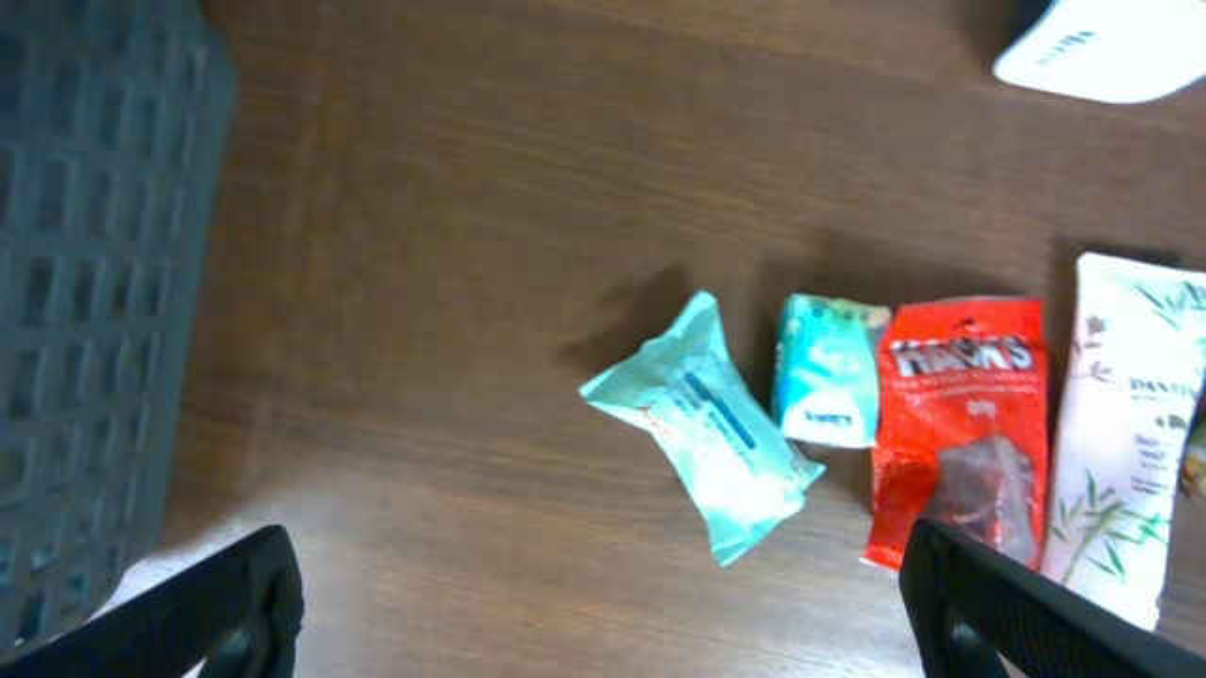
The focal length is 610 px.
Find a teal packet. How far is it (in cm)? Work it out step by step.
Position in the image: (675, 392)
Endpoints: (645, 343), (787, 516)
Apparent size = √((787 - 645)² + (516 - 343)²) = 224 px
Actual size ≈ 11.7 cm
Distance = focal length · actual size / apparent size = 610 · 11.7 / 224 = 31.9 cm
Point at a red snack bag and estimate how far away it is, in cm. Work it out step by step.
Position in the image: (961, 441)
Endpoints: (880, 429), (1046, 438)
Apparent size = √((1046 - 880)² + (438 - 429)²) = 166 px
Actual size ≈ 9.0 cm
Distance = focal length · actual size / apparent size = 610 · 9.0 / 166 = 33.1 cm
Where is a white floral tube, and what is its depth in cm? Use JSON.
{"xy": [1133, 388], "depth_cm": 31.7}
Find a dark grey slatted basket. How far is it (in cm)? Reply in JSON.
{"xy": [115, 64], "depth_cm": 24.3}
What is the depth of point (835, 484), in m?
0.352
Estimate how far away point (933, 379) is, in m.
0.306
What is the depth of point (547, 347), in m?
0.350
